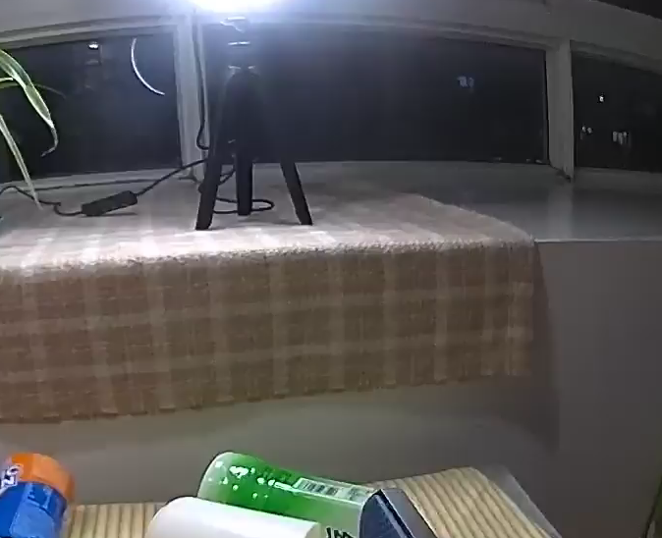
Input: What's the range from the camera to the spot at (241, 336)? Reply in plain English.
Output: The camera depth at the spot at (241, 336) is 0.5 m.
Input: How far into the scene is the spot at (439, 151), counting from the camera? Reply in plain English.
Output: The image puts the spot at (439, 151) at a depth of 1.4 m.
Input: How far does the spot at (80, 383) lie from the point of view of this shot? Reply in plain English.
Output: The spot at (80, 383) lies at roughly 0.4 m from the camera.
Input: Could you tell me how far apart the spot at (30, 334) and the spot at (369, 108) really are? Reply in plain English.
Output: The actual distance between the spot at (30, 334) and the spot at (369, 108) is close to 1.0 m.
